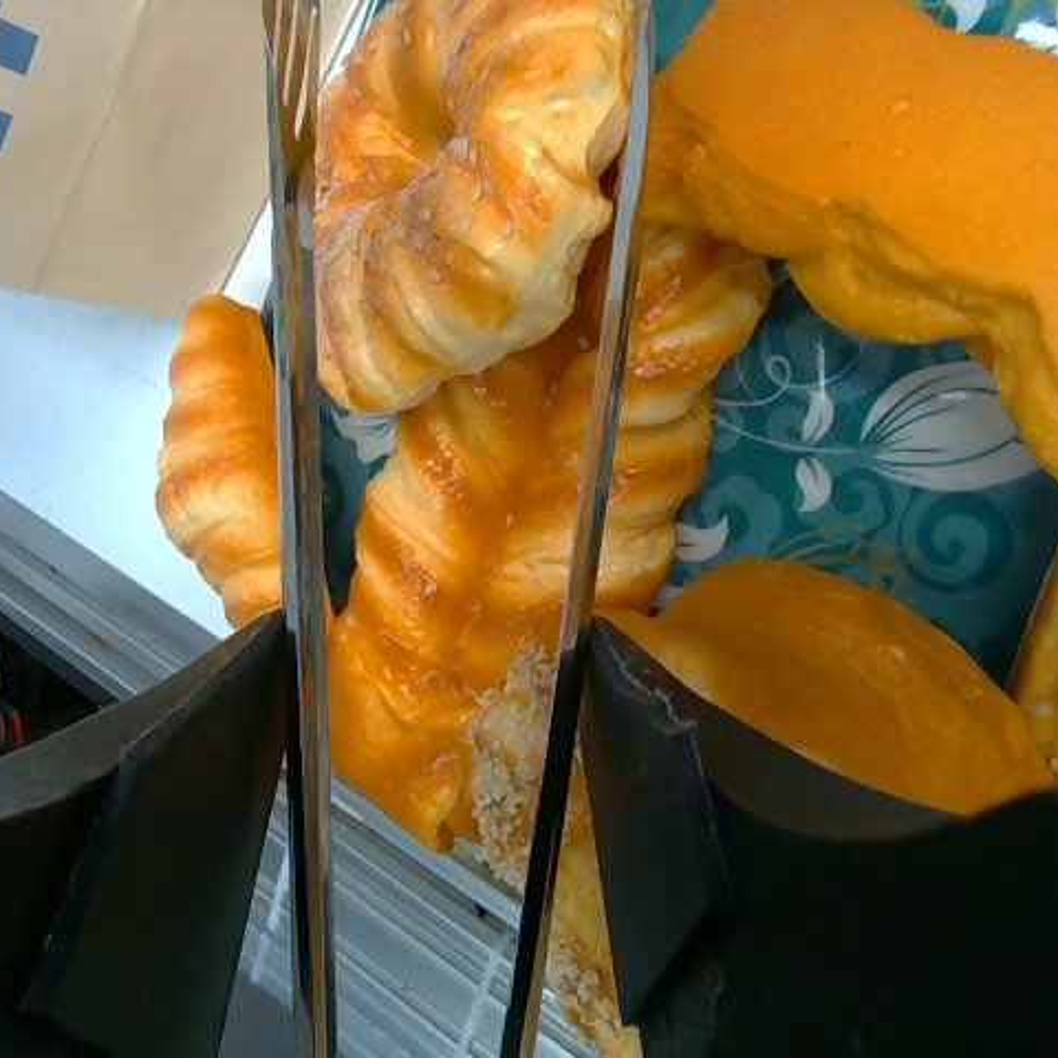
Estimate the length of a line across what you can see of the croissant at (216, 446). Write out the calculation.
Physical size: about 10.6 cm
Edges: (213, 296), (220, 598)
Size in pixels = sqrt((220 - 213)^2 + (598 - 296)^2) = 302 px
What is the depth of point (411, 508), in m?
0.266
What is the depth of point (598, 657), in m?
0.129
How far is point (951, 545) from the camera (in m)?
0.231
